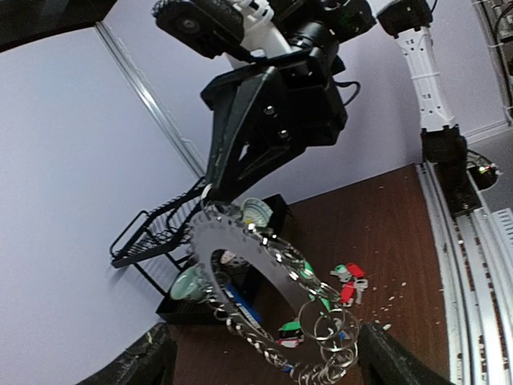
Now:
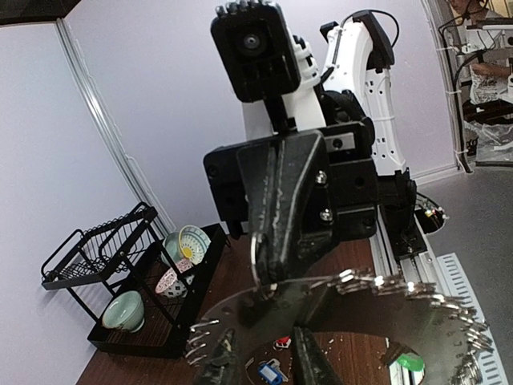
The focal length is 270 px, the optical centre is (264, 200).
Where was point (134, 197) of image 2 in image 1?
[193, 176]
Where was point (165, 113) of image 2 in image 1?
hidden
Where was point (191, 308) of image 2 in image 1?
[255, 275]
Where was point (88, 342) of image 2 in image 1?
[157, 316]
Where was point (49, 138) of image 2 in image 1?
[106, 130]
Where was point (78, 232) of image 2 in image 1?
[144, 213]
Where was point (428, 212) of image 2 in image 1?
[481, 169]
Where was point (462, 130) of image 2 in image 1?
[508, 84]
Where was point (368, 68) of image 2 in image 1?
[407, 28]
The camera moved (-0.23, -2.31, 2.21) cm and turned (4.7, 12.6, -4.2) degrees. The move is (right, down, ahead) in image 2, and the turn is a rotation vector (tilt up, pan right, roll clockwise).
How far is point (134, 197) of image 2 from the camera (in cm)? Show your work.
Same point in image 1: (193, 176)
Lens distortion: too large to triangulate
Depth by eye ≈ 89.0 cm
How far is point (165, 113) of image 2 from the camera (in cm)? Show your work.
Same point in image 1: hidden, so can't triangulate
Depth by eye ≈ 75.0 cm
